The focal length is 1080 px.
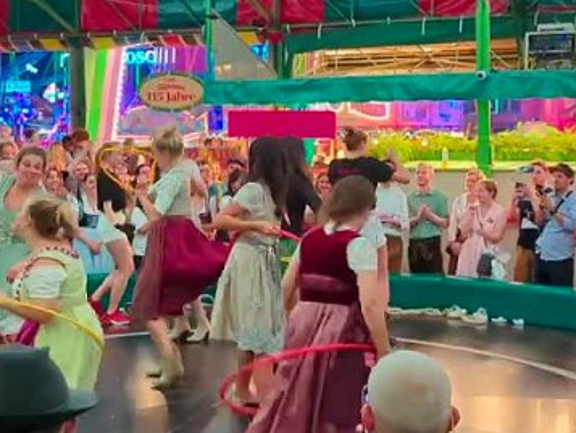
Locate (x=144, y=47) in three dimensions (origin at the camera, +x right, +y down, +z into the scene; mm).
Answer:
(-2689, -3161, 20052)

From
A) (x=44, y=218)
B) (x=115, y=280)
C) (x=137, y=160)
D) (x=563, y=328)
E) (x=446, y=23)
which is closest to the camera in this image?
(x=44, y=218)

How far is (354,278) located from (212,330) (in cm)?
223

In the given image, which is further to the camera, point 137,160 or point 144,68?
point 144,68

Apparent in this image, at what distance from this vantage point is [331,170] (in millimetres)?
7641

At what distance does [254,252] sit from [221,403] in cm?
112

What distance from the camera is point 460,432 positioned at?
6.60 meters

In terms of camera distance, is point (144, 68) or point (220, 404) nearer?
point (220, 404)

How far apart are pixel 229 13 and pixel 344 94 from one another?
6.89 m

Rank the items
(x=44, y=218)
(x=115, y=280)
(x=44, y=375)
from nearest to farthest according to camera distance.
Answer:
(x=44, y=375)
(x=44, y=218)
(x=115, y=280)

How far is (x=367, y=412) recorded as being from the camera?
93.6 inches

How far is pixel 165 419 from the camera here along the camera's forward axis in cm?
669

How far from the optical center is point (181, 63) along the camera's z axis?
20.1 meters

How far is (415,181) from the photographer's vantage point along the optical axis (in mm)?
11824

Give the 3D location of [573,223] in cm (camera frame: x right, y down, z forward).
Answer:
(255, 6, 997)

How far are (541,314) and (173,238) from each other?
13.5 feet

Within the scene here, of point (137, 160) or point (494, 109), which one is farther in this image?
point (494, 109)

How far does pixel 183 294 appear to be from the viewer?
7.44 metres

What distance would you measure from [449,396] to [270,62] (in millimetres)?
16624

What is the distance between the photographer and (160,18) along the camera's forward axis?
62.7 feet

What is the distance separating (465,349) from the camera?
893cm

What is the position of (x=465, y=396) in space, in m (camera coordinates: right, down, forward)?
(1.19, 1.21, 7.45)

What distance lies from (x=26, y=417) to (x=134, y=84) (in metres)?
18.8
